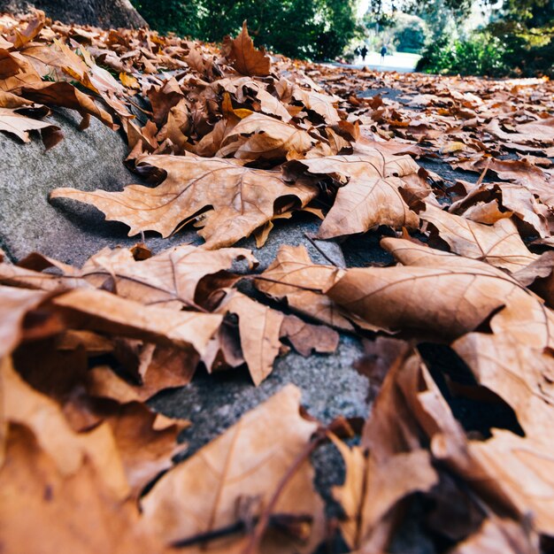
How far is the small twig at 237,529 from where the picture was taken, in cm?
~18.9 centimetres
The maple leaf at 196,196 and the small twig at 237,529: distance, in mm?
~239 millimetres
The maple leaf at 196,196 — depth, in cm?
~37.1 centimetres
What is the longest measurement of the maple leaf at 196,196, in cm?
~18.7 centimetres
